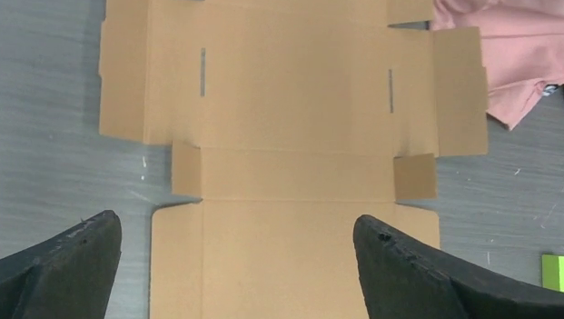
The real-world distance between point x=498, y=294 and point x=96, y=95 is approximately four hundred thirty millimetres.
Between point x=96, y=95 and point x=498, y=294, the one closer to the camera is point x=498, y=294.
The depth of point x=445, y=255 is one hundred millimetres.
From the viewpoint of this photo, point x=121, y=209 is four hundred nine millimetres away.
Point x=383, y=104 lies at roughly five hundred forty-two millimetres from the camera.
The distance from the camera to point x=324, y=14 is five hundred twenty-nine millimetres.
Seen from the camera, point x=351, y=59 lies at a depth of five hundred thirty-four millimetres.
